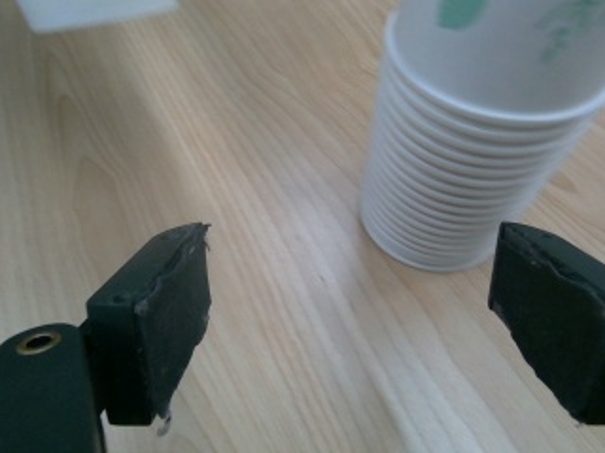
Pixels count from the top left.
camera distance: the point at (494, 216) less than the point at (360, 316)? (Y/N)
Y.
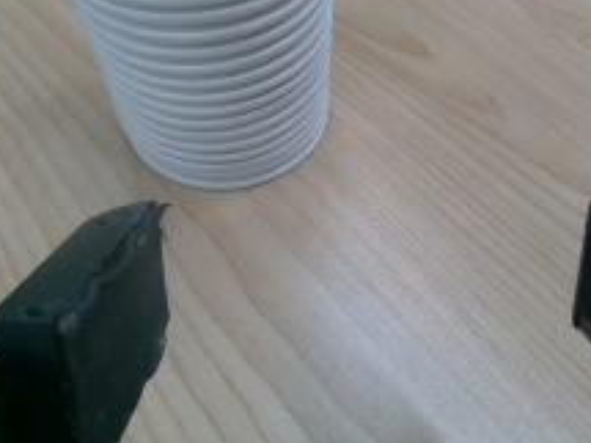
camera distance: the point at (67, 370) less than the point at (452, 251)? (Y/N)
Y.
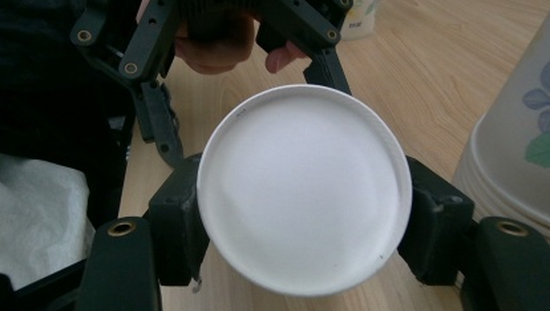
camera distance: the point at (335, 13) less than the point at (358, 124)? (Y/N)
N.
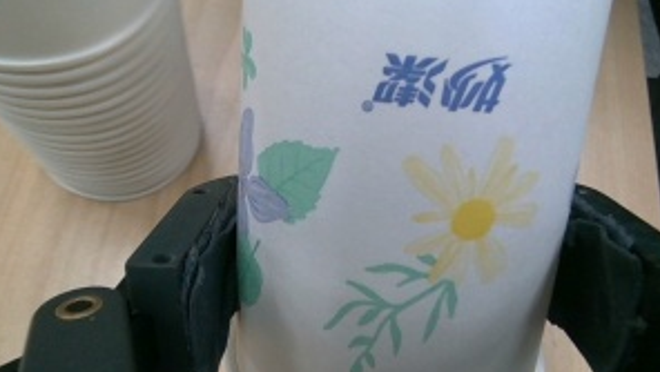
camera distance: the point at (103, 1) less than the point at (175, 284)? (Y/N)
N.
